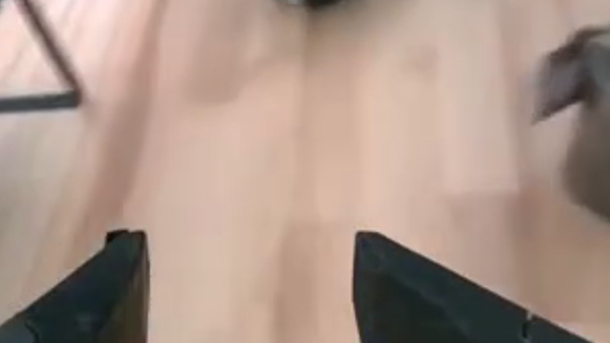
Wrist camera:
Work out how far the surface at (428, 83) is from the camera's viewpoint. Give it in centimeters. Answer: Approximately 47.8 centimeters.
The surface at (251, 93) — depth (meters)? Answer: Approximately 0.497 meters.
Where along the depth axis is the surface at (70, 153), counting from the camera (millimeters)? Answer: Approximately 486 millimeters.
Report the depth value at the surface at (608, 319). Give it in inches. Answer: Approximately 14.2 inches.
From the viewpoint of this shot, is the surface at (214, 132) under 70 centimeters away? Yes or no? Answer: Yes.
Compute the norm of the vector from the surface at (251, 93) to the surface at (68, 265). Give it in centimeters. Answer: Approximately 18.3 centimeters.
